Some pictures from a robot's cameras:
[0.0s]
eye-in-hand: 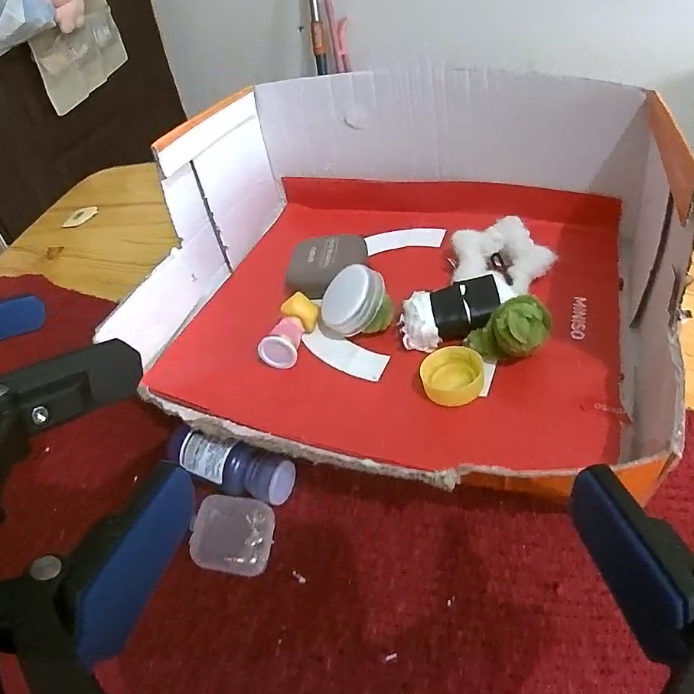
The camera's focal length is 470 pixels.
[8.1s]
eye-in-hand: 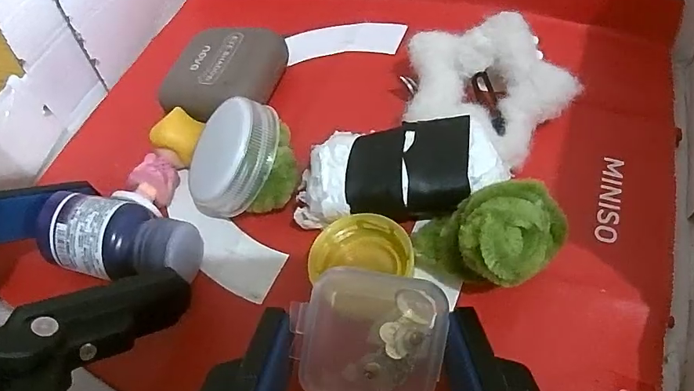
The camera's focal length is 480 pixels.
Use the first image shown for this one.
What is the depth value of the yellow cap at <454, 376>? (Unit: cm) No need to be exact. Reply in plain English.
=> From the lens, the yellow cap at <454, 376> is about 23 cm away.
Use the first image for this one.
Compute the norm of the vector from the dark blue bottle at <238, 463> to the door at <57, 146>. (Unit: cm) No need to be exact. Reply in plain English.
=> From the dark blue bottle at <238, 463> to the door at <57, 146> it is 131 cm.
